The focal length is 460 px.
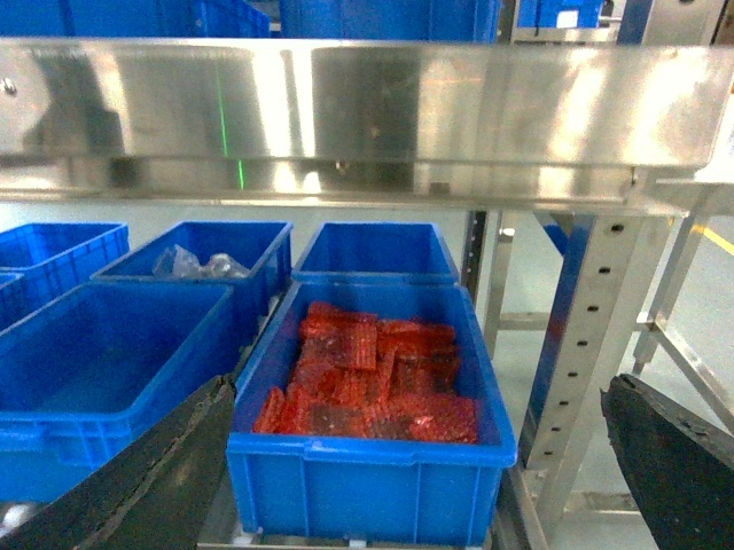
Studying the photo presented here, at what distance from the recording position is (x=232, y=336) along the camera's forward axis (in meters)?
0.92

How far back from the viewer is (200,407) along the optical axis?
0.278 feet

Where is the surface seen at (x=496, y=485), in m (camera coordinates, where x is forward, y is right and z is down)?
(0.536, 0.142, 0.233)

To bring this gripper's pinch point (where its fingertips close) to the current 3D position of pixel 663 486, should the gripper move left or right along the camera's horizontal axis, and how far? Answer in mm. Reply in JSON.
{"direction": "right", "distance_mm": 43}

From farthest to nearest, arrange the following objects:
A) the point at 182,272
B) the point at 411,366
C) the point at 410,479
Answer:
the point at 182,272
the point at 411,366
the point at 410,479

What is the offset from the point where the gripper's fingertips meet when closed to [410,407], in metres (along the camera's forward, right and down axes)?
(0.573, 0.044, 0.156)

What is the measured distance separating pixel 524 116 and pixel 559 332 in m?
0.34

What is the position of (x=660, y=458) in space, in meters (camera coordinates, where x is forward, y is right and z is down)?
(0.082, 0.052, 0.031)

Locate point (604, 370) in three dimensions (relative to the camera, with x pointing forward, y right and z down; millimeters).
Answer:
(570, 287, 106)

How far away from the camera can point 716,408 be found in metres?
1.03

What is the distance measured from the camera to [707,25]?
0.36m

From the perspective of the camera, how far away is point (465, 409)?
26.56 inches

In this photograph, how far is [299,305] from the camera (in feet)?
2.95

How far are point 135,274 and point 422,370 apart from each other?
2.353ft

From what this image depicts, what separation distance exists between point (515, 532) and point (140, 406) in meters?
0.50

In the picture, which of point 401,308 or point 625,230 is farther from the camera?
point 401,308

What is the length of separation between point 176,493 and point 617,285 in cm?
51.7

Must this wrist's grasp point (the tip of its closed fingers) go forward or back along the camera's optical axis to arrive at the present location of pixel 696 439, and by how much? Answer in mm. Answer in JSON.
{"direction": "back", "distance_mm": 23}

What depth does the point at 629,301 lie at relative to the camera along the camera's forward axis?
51.2cm

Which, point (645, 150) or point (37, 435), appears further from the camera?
point (37, 435)

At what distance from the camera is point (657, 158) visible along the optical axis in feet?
0.94

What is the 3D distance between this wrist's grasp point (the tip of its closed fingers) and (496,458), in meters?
0.45

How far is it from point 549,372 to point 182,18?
2.350 feet

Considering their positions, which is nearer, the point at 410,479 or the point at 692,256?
the point at 410,479

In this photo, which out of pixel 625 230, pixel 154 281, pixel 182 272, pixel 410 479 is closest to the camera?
pixel 625 230

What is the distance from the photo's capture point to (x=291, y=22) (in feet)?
2.31

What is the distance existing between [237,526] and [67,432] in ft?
0.78
